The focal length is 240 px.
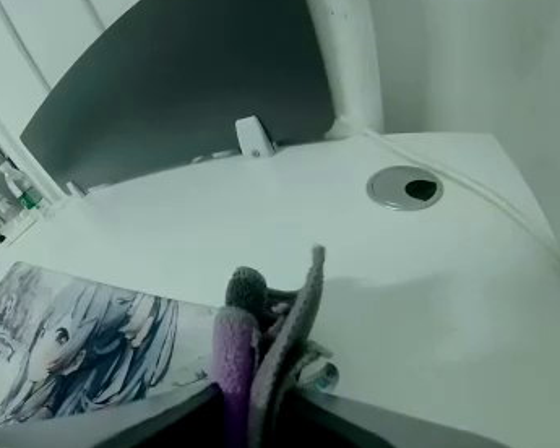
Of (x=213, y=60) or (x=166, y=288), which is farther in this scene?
(x=213, y=60)

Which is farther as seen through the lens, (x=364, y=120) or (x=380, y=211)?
(x=364, y=120)

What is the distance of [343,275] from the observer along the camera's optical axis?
163 millimetres

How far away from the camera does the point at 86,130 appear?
1.330 ft

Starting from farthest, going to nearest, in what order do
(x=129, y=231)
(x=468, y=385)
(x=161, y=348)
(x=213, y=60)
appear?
(x=129, y=231)
(x=213, y=60)
(x=161, y=348)
(x=468, y=385)

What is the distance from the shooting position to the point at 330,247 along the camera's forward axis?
0.186m

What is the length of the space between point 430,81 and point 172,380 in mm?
431

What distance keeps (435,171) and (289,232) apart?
0.155m

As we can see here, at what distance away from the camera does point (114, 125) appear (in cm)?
38.4

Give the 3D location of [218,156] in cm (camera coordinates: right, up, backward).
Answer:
(-10.1, 11.5, -40.4)

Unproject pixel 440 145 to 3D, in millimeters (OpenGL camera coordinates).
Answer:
(180, 93, -256)

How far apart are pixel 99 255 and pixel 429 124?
49.5 centimetres

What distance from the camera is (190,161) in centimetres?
42.0

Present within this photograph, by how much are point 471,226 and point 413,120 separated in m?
0.226

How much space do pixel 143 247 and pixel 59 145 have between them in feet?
1.537

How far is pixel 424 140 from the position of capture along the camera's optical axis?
0.271m

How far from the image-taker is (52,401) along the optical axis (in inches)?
4.97

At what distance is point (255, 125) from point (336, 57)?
0.129 m

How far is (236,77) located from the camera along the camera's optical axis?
11.24 inches

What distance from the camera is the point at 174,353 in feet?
0.479

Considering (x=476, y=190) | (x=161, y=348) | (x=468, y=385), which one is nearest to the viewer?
(x=468, y=385)

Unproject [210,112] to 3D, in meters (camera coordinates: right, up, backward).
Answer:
(-0.095, 0.159, -0.331)

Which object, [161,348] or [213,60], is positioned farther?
[213,60]
